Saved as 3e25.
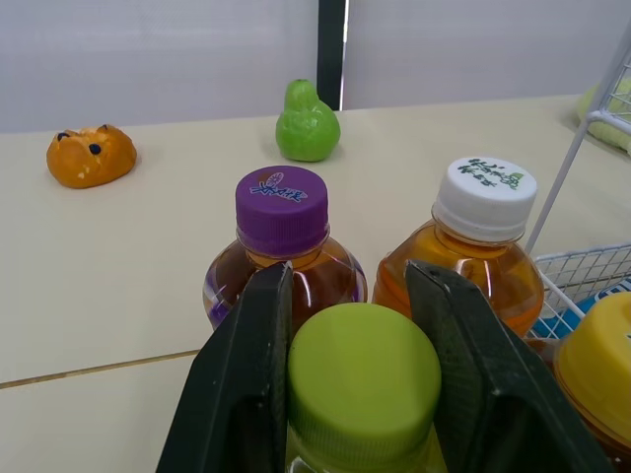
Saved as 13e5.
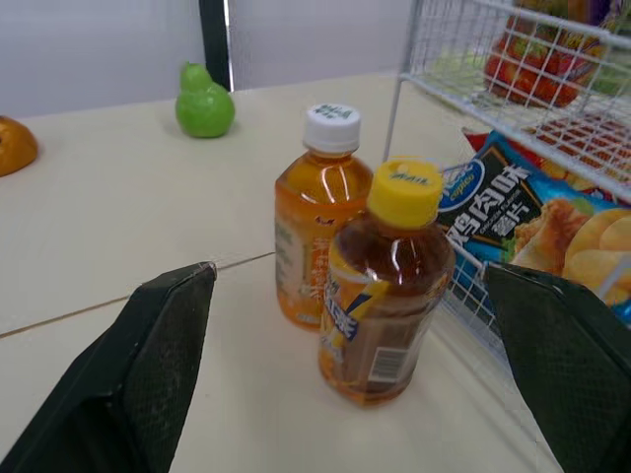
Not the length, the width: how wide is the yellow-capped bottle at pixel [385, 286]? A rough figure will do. ~0.06 m
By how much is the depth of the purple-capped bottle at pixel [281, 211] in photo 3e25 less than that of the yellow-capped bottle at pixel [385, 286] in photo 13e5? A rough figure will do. 0.06 m
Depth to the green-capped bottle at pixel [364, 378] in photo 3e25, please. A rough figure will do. ~0.07 m
